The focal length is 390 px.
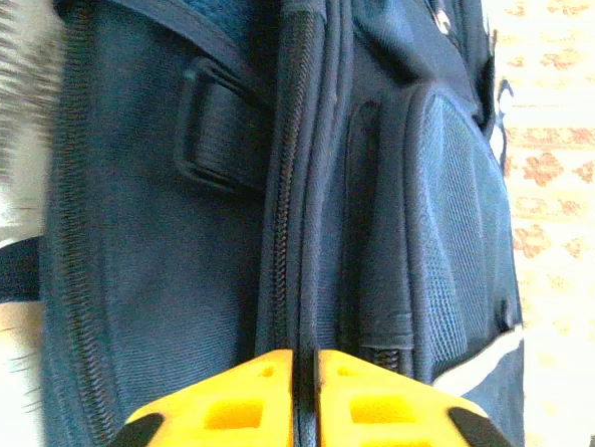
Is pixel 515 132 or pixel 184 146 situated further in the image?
pixel 515 132

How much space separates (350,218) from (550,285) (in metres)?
0.73

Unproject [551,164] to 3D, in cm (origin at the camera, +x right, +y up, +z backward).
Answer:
(48.1, 11.2, -73.4)

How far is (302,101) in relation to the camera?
4.00 inches

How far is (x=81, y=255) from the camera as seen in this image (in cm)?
10.7

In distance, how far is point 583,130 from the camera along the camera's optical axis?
717mm

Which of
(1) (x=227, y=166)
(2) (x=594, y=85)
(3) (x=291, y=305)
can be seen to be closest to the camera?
(3) (x=291, y=305)

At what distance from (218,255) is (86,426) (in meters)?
0.06

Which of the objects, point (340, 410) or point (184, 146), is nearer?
point (340, 410)

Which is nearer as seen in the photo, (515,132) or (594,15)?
(594,15)

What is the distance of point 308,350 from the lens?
0.311 ft

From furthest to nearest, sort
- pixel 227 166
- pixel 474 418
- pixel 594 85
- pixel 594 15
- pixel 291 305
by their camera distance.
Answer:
pixel 594 85 > pixel 594 15 > pixel 227 166 > pixel 291 305 > pixel 474 418

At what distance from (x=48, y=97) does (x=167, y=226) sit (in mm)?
66

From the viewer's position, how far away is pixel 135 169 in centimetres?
11.4

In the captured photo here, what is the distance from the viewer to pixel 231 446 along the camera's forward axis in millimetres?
57

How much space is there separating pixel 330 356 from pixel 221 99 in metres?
0.08

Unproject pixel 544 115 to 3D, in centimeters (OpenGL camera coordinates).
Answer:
(48.0, 21.0, -75.2)

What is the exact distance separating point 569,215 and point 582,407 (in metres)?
0.33

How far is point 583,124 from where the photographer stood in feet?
2.35

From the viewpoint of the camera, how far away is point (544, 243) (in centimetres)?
71.9

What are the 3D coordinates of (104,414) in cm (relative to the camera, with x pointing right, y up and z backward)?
(-5.3, -5.3, -10.7)

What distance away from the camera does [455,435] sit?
2.20 inches

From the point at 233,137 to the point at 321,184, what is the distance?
3.5 cm
